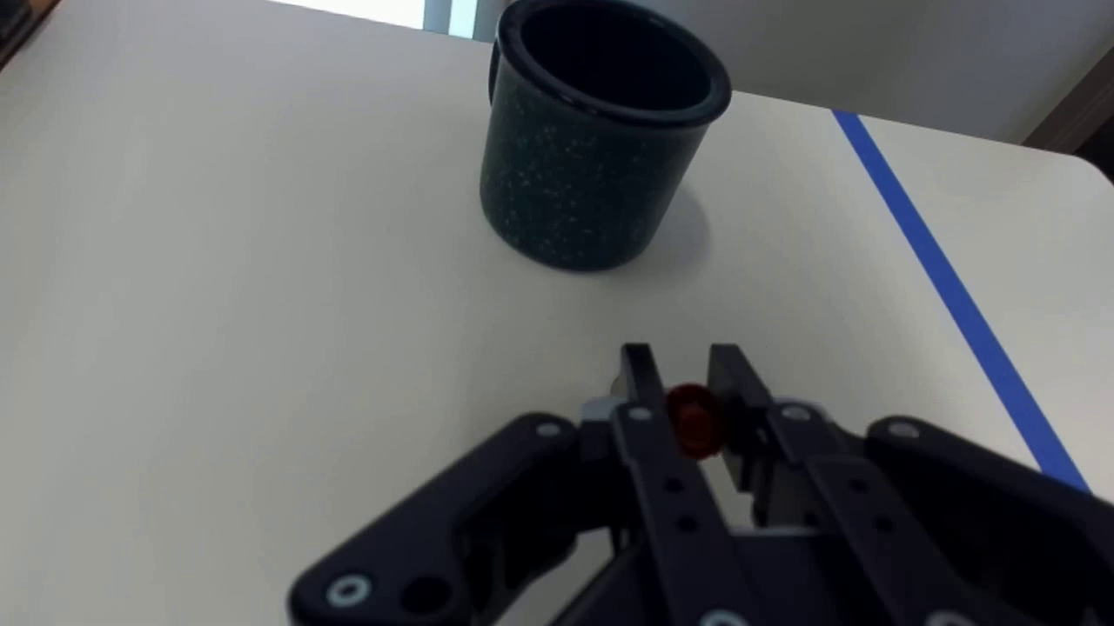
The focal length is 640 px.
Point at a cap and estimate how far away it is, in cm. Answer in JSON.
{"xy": [696, 422], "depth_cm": 15.2}
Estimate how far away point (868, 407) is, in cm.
30.1
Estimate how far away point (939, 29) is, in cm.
117.8
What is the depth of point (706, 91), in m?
0.266
